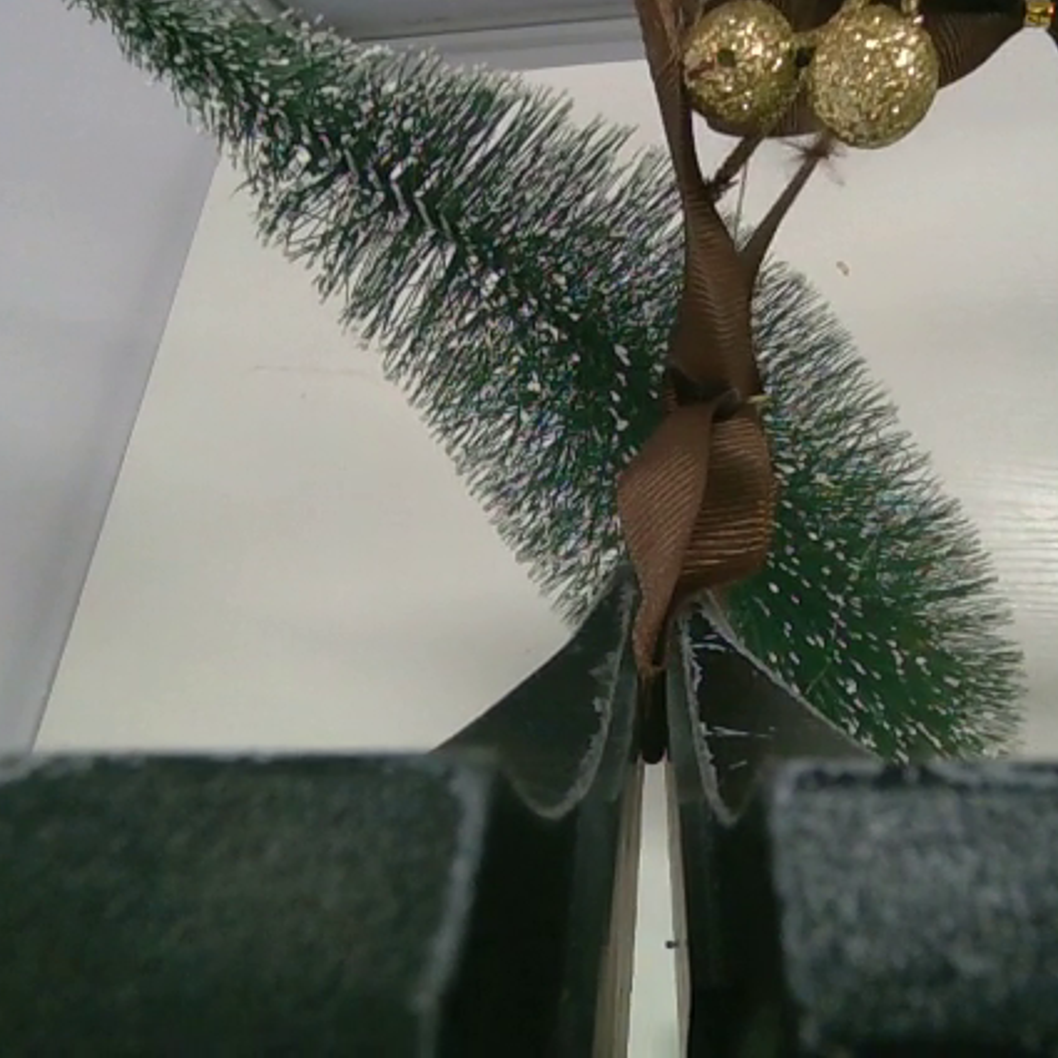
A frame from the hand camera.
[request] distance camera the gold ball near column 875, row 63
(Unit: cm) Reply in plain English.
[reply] I'd say 10.3cm.
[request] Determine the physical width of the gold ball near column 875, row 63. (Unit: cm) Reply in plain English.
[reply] roughly 1.4cm
